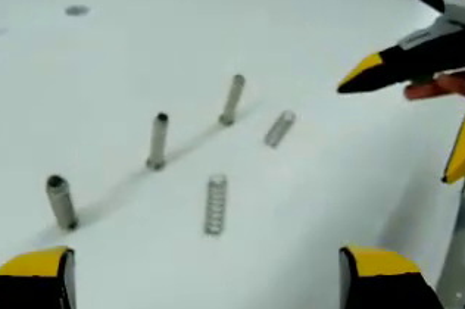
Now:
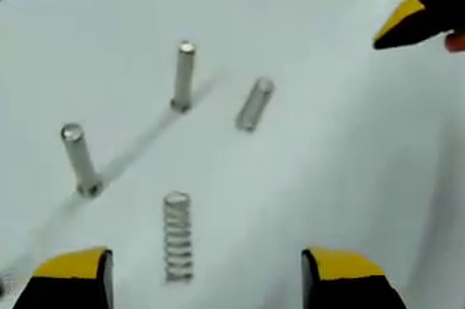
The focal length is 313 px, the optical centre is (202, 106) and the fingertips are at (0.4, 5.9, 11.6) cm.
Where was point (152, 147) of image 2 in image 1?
[201, 147]
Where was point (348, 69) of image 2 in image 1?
[355, 113]
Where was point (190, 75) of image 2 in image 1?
[238, 98]
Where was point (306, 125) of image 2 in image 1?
[315, 150]
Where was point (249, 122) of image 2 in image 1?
[273, 141]
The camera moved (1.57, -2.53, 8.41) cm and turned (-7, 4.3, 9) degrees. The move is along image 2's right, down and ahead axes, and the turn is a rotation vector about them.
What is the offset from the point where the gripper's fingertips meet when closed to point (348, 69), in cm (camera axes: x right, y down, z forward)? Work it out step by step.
In image 1: (355, 113)
Lens distortion: too large to triangulate
Depth ≈ 30.7 cm
Right of the camera ≈ 15.5 cm
Down from the camera ≈ -3.9 cm
Offset = (right, down, depth) − fingertips = (15.5, -3.9, 30.7) − (0.4, 5.9, 11.6) = (15.1, -9.8, 19.1) cm
Between the fingers? no
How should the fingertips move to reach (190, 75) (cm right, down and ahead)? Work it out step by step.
In image 1: (238, 98)
Lens distortion: small
Corrected for the turn = (238, 98) rotated by (7, -4.3, -9) degrees = (210, 56)
Parallax in x = 210 − 190 = 20 px
Pixels from centre = 210 − 202 = 8 px
Depth = (focal length × move right − pixels from centre × move ahead) / parallax = (313 × 1.57 − 8 × 8.41) / 20 = (491.41 − 67.28) / 20 = 424.13 / 20 = 21.2 cm
Right of the camera = (x − centre x) × depth / focal length = (190 − 202) × 21.2 / 313 = -0.8 cm
Down from the camera = (y − centre y) × depth / focal length = (75 − 106) × 21.2 / 313 = -2.1 cm
Offset = (right, down, depth) − fingertips = (-0.8, -2.1, 21.2) − (0.4, 5.9, 11.6) = (-1.2, -8.0, 9.6) cm
Between the fingers? no
